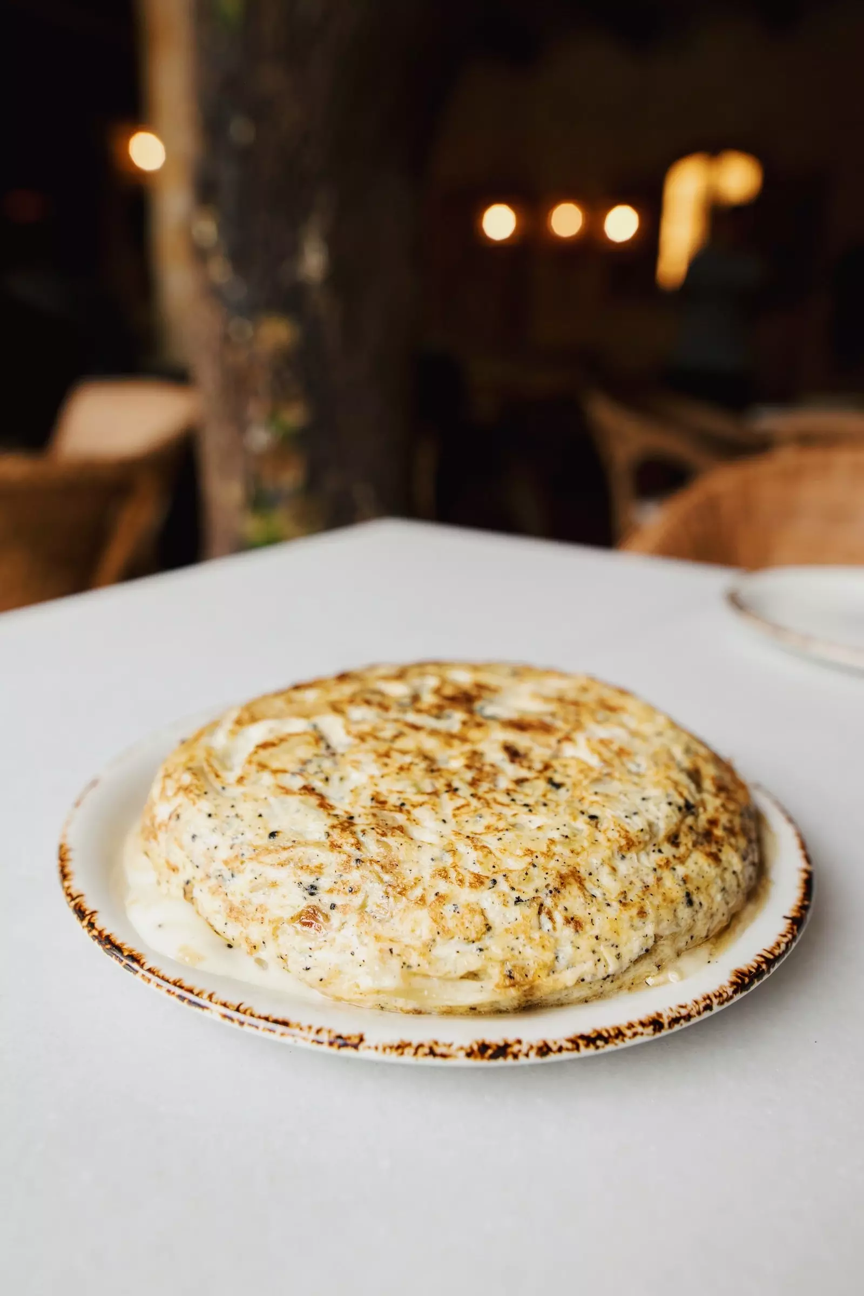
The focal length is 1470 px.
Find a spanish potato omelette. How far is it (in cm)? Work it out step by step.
Location: (456, 834)
Endpoints: (145, 823), (757, 849)
Span in pixels = √((757 − 145)² + (849 − 823)²) = 613 px
Actual span ≈ 22.8 cm
Distance = focal length × actual span ÷ span in pixels = 1470 × 22.8 ÷ 613 = 54.7 cm
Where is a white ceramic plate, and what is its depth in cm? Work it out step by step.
Location: (391, 1028)
Endpoints: (70, 904), (764, 976)
Span in pixels = √((764 − 70)² + (976 − 904)²) = 698 px
Actual span ≈ 23.6 cm
Distance = focal length × actual span ÷ span in pixels = 1470 × 23.6 ÷ 698 = 49.7 cm
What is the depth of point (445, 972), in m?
0.501
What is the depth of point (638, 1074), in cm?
50.8
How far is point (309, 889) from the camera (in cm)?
52.0
